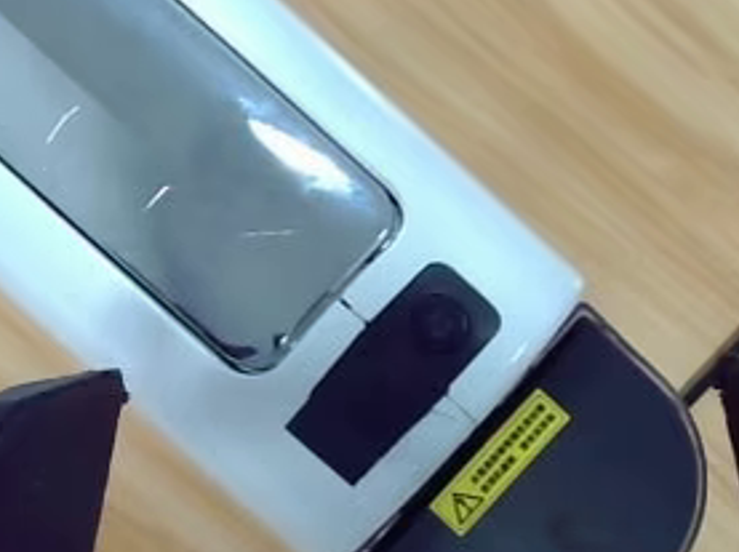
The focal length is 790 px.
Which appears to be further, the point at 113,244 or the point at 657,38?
the point at 657,38

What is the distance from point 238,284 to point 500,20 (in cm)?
30.3

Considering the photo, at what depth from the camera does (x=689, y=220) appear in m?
0.404

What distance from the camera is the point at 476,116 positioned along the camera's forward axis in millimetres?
415

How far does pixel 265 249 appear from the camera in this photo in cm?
16.9

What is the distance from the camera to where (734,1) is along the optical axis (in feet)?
1.403

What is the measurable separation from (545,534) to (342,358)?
86 mm

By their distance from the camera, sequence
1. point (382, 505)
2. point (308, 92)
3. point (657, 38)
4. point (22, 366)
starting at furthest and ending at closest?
1. point (657, 38)
2. point (22, 366)
3. point (308, 92)
4. point (382, 505)

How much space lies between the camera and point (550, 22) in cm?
42.5

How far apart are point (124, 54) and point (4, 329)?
0.848 feet

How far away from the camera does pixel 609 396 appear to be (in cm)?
21.5

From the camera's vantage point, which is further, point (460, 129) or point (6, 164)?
point (460, 129)

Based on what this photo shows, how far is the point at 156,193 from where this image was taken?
0.172m

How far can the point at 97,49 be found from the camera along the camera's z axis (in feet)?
0.581

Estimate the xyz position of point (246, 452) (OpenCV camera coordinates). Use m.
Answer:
(-0.027, 0.038, 0.169)

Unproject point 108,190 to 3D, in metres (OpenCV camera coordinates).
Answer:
(-0.054, -0.017, 0.172)

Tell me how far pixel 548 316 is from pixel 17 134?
118 millimetres

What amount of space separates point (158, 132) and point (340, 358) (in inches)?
2.35

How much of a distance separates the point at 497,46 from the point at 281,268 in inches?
11.42

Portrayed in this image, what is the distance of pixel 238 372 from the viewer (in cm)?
16.8

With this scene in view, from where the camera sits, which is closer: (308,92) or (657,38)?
(308,92)

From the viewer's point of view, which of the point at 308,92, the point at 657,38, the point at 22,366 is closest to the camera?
the point at 308,92

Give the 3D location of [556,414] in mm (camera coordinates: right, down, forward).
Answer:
(52, 38, 214)
